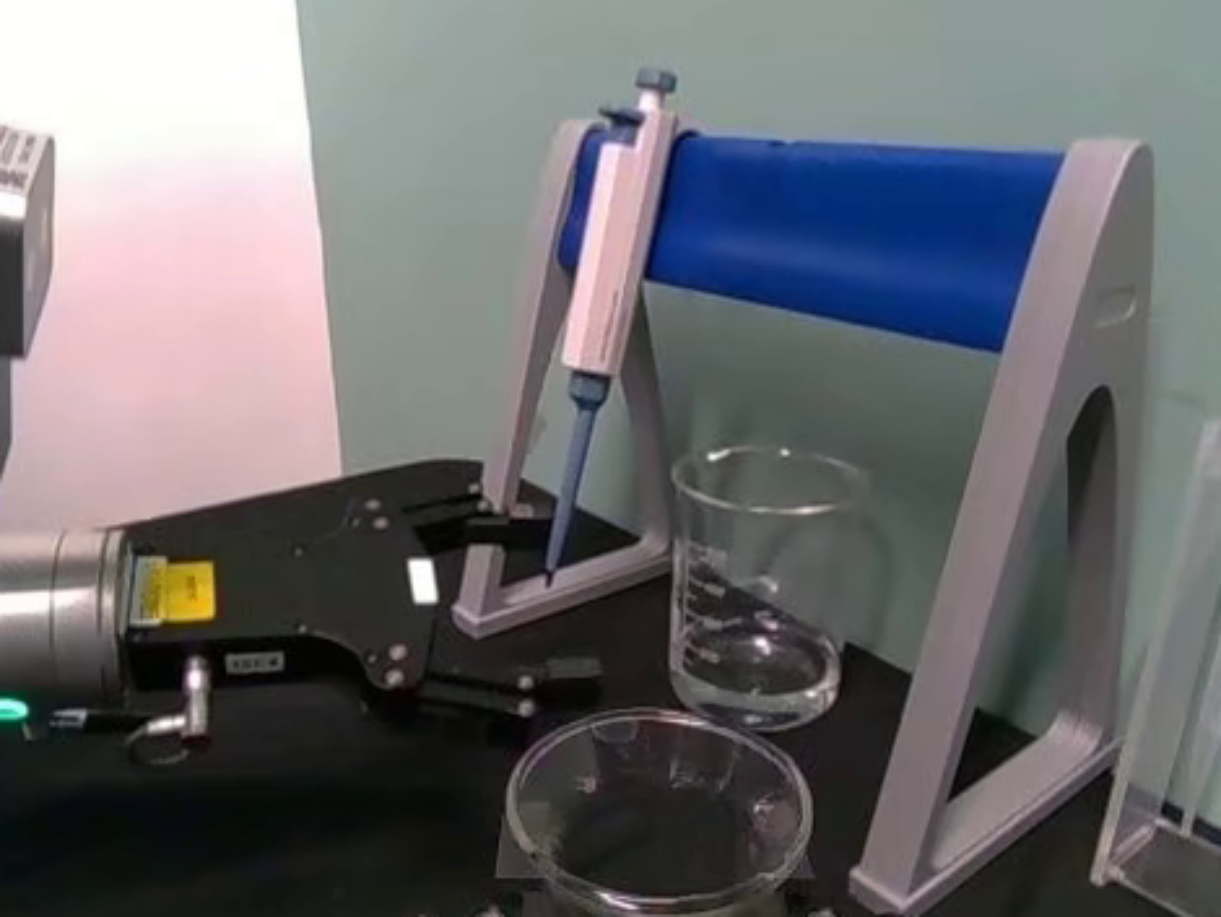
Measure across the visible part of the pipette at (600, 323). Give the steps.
Physical size: about 3.0 cm
Edges: (566, 317), (630, 329)
Size in pixels = sqrt((630 - 566)^2 + (329 - 317)^2) = 65 px
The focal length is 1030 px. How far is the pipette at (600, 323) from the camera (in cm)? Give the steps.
Depth = focal length * physical size / size in pixels = 1030 * 3.0 / 65 = 47.5 cm
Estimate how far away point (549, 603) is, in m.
0.60
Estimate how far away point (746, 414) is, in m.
0.61
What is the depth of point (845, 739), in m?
0.49
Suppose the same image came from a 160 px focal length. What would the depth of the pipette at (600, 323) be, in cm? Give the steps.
Depth = focal length * physical size / size in pixels = 160 * 3.0 / 65 = 7.4 cm
